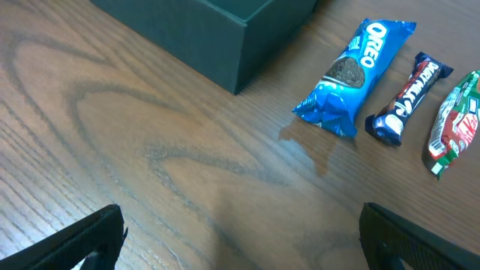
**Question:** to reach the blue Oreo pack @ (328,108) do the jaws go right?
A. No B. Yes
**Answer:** B.

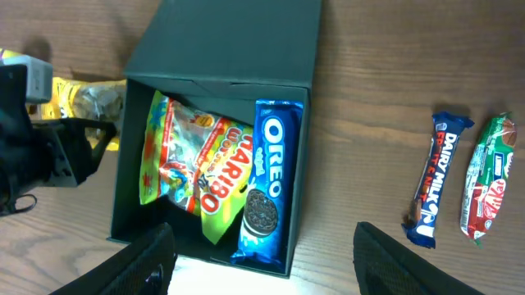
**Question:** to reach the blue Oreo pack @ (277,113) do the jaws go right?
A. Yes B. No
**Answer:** A.

